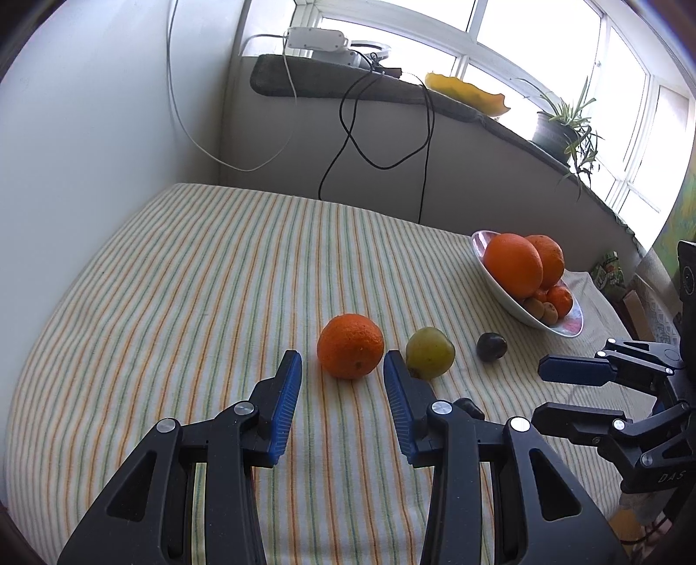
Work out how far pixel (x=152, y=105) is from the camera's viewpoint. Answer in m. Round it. about 0.19 metres
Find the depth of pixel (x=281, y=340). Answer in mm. about 167 millimetres
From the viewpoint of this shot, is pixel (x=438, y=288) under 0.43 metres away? yes
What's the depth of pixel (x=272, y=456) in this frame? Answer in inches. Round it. about 3 inches
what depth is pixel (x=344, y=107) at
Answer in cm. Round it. about 38 centimetres
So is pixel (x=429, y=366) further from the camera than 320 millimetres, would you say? no
